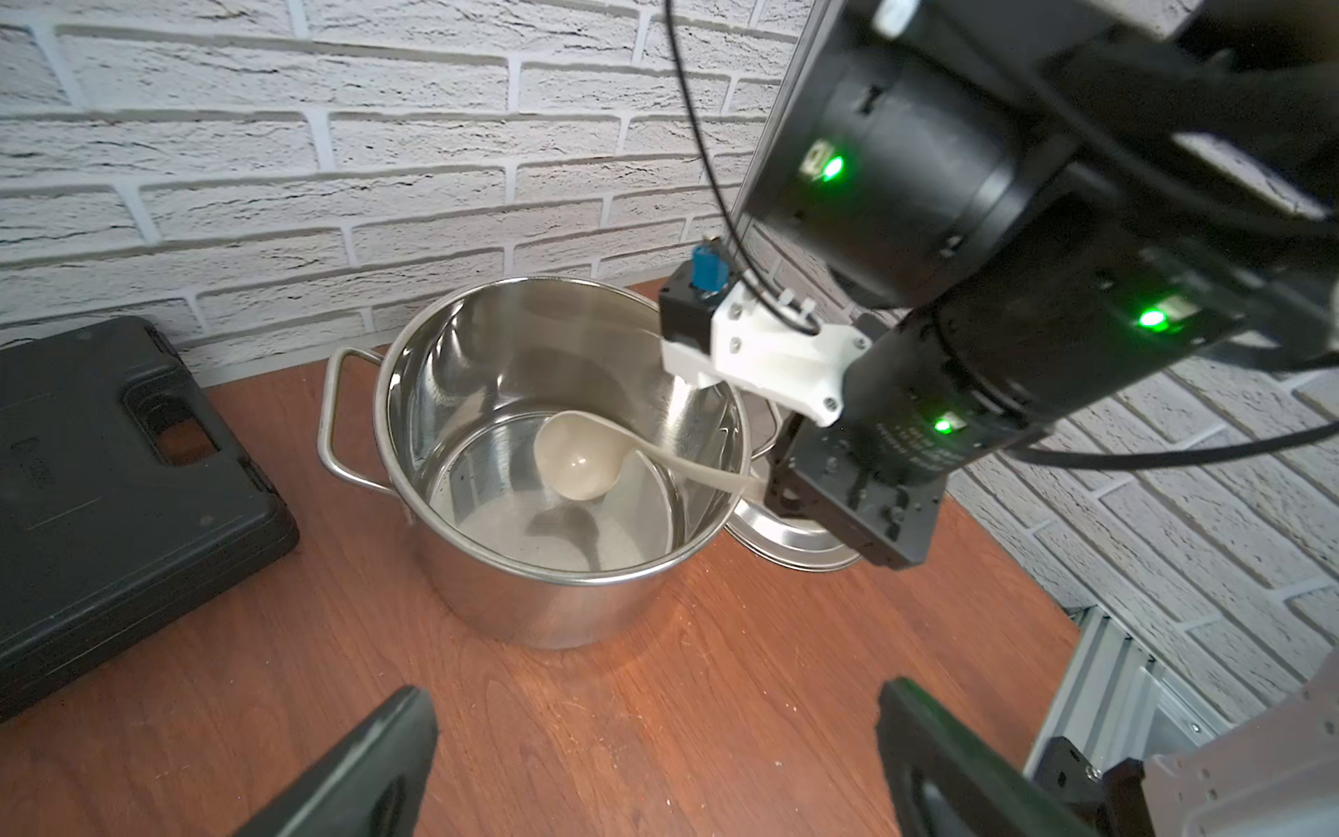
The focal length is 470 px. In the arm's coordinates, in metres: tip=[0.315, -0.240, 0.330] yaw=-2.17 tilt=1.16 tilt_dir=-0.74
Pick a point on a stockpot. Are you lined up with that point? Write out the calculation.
Stockpot: at (551, 587)
Spot straight below the gripper: (525, 794)
Gap right in the picture ≈ -0.011 m, after correcting for the viewing angle (in raw pixels, the point is right of the landing spot)
Gap up in the picture ≈ 0.086 m
Picture right, in the arm's axes = (cos(yaw), sin(yaw)) = (cos(-2.17), sin(-2.17)) = (-0.564, -0.826)
Picture up, in the arm's axes = (-sin(yaw), cos(yaw)) = (0.826, -0.564)
Move = gap right × picture right + gap up × picture up = -0.011 × (-0.564, -0.826) + 0.086 × (0.826, -0.564) = (0.077, -0.039) m
Goal = tip + move = (0.315, -0.240) + (0.077, -0.039) = (0.392, -0.279) m
Length of the move = √(0.077² + (-0.039)²) = 0.086 m
Lined up (within 0.02 m)? 0.086 ≥ 0.02, so no
